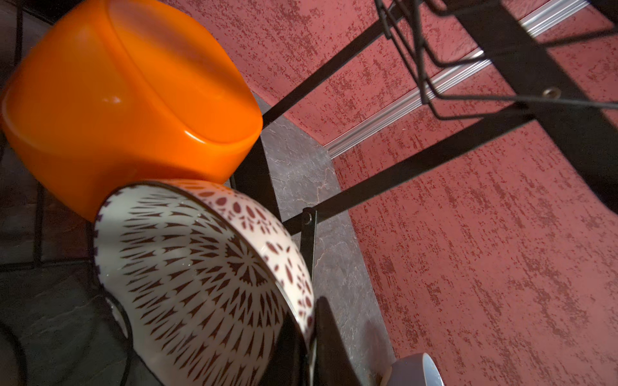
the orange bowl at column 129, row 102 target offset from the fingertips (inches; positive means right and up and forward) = (-3, +3, +1)
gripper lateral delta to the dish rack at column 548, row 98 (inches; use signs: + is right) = +4
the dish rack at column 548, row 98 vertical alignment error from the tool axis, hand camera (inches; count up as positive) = +3
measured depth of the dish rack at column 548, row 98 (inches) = 4
